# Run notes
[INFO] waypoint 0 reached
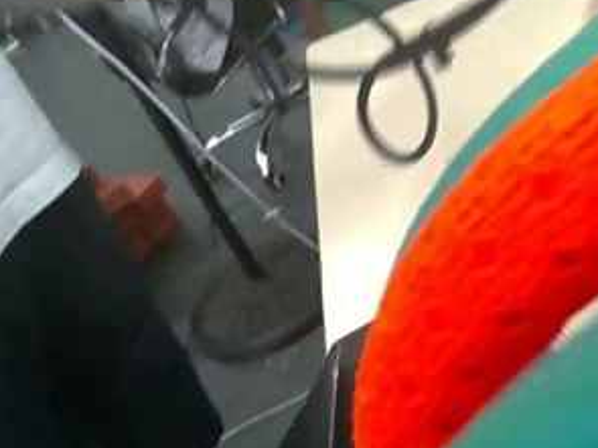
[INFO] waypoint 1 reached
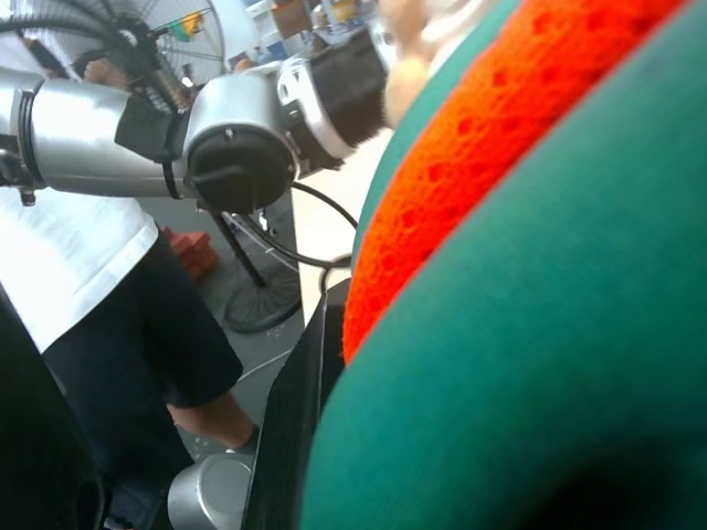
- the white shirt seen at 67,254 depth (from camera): 60.4 centimeters.
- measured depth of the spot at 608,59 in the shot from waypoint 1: 5.5 centimeters.
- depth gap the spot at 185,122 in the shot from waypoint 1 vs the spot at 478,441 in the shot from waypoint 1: 21.2 centimeters.
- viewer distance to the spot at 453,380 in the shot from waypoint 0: 6.9 centimeters.
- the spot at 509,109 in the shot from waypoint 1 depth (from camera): 5.9 centimeters.
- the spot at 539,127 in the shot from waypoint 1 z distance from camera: 5.8 centimeters.
